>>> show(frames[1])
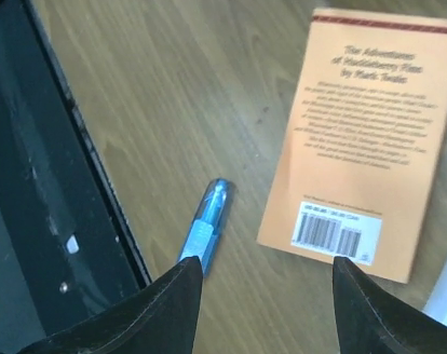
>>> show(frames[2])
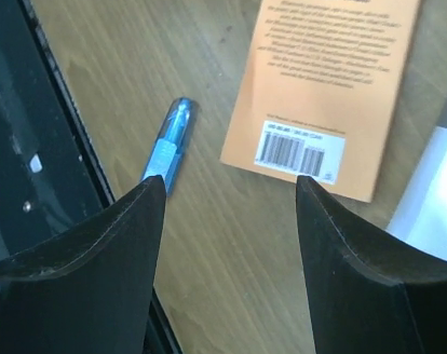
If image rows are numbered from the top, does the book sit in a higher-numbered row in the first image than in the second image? yes
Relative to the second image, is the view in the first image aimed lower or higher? higher
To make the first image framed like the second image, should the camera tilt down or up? down
